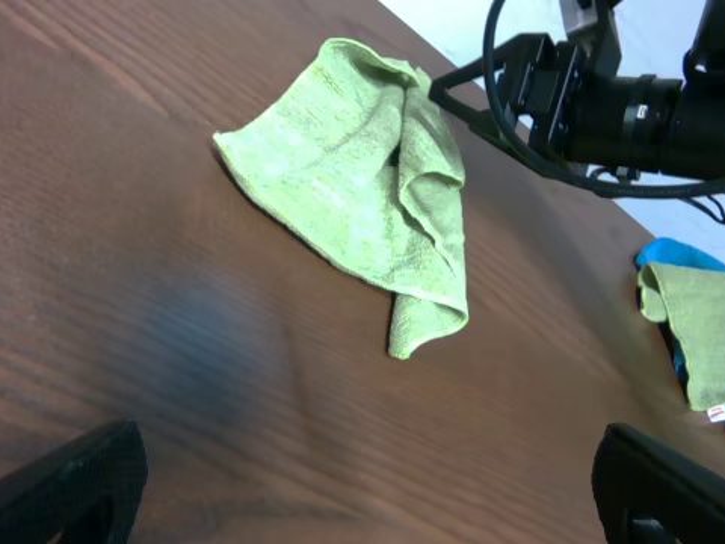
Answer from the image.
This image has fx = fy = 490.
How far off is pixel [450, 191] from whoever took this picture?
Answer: It's 377 mm away.
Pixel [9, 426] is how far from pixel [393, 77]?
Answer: roughly 364 mm
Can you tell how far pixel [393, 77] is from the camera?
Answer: Estimated at 420 mm.
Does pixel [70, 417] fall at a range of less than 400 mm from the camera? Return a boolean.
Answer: True
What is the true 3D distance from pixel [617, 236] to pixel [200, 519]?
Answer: About 646 mm.
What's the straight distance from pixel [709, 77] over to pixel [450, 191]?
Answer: Best guess: 172 mm.
